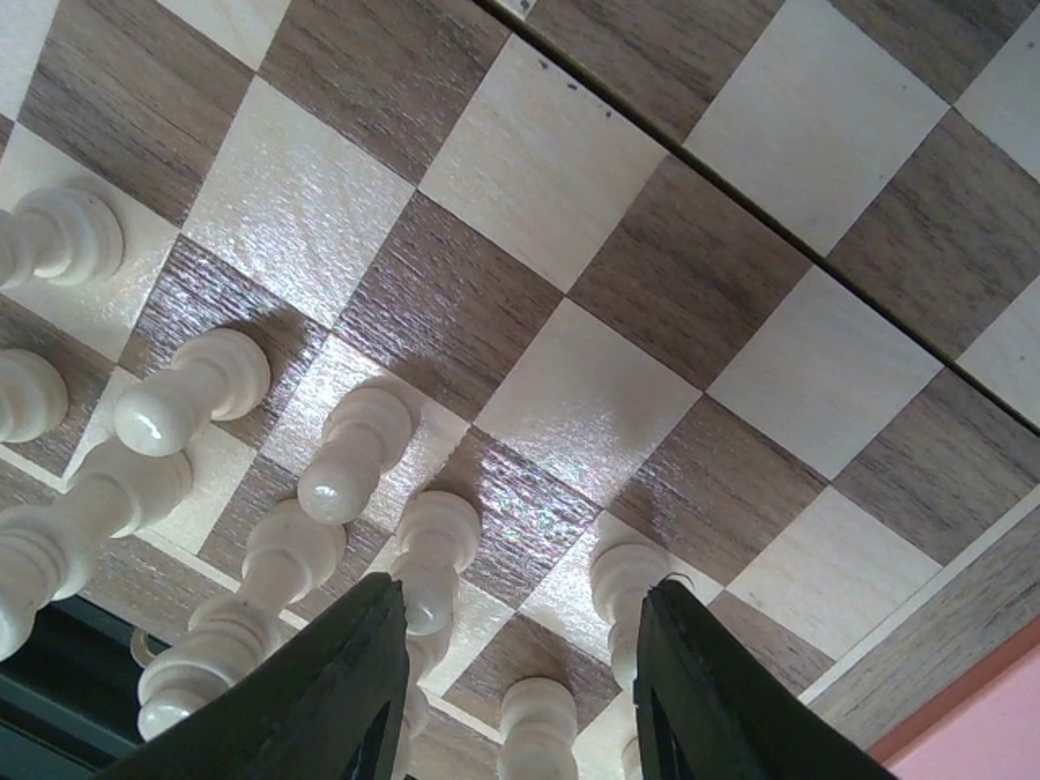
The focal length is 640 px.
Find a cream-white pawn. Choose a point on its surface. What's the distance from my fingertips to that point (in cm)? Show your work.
Where the fingertips would meet: at (527, 614), depth ≈ 9.5 cm
Cream-white pawn: at (218, 374), depth ≈ 10.7 cm
Ahead = object depth − fingertip depth = 10.7 − 9.5 = 1.2 cm
Right of the fingertips ≈ -5.2 cm
Down from the fingertips ≈ -3.6 cm
Total distance = √(ahead² + right² + down²) = √(1.2² + (-5.2)² + (-3.6)²) = 6.4 cm
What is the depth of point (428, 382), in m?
0.116
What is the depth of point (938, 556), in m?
0.123
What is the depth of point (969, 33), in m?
0.094
